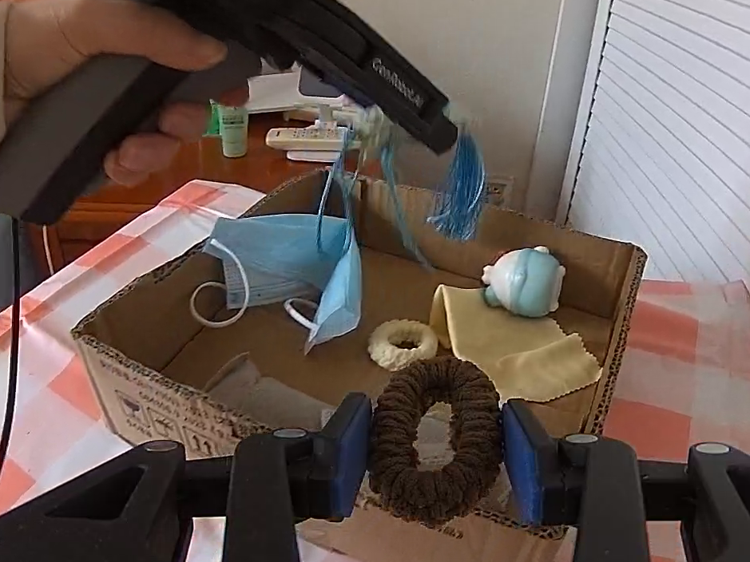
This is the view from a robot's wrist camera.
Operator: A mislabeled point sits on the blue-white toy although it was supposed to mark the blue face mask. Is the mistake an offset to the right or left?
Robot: Right.
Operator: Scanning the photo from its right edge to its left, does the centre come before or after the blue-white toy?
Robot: After.
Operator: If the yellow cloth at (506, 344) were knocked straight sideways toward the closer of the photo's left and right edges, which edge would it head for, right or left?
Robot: Right.
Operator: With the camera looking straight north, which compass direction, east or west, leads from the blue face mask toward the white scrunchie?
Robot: East.
